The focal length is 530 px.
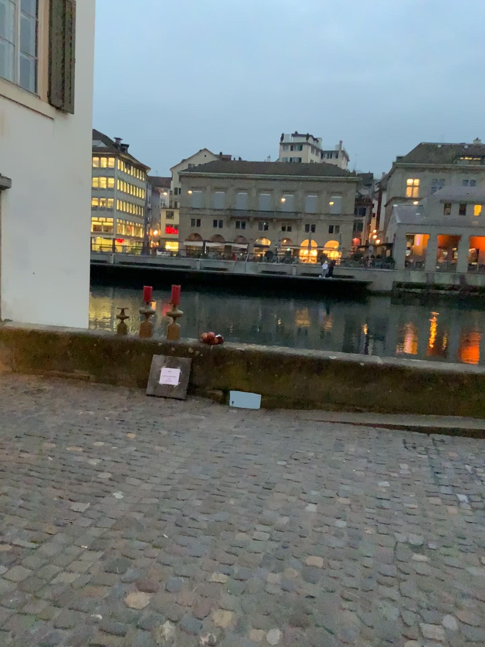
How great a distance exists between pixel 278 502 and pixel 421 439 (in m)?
2.20

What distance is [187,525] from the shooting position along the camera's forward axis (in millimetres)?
2828

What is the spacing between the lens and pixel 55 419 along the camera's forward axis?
461 cm

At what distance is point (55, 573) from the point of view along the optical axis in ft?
7.63

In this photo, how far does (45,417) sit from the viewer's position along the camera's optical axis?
15.3 ft

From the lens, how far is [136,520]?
113 inches

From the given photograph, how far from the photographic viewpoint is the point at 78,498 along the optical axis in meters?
3.12

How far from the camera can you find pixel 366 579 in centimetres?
241

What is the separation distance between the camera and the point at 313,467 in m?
3.85

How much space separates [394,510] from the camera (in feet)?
10.4

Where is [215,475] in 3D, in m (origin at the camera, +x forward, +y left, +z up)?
(3.59, 0.18, -1.06)

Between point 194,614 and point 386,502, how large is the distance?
1605mm

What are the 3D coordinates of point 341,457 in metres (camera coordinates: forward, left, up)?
(4.11, -0.76, -1.08)

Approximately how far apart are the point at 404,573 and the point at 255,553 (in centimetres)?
70

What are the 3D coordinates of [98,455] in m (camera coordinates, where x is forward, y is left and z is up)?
(3.84, 1.03, -0.99)
